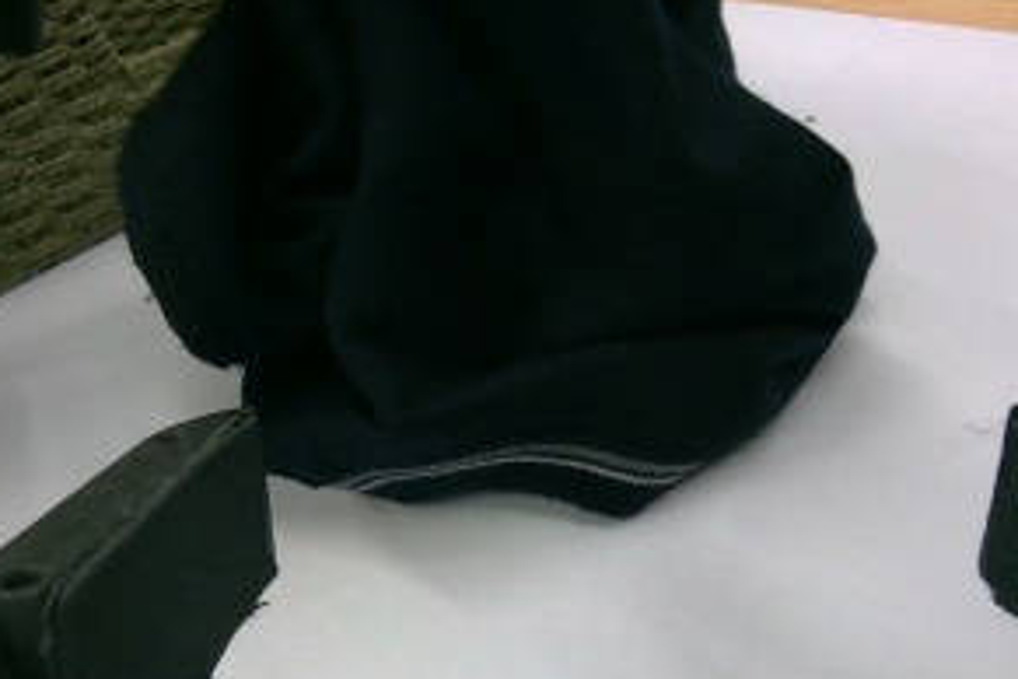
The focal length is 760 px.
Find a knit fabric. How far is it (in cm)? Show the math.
Location: (512, 246)
Edge pixels: (131, 238), (869, 238)
Size in pixels = 869 - 131 = 738 px
Real size ~ 20.4 cm
Distance = focal length * real size / size in pixels = 760 * 20.4 / 738 = 21.0 cm
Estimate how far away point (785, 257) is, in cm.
20.6
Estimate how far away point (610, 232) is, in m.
0.194
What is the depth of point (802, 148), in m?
0.199
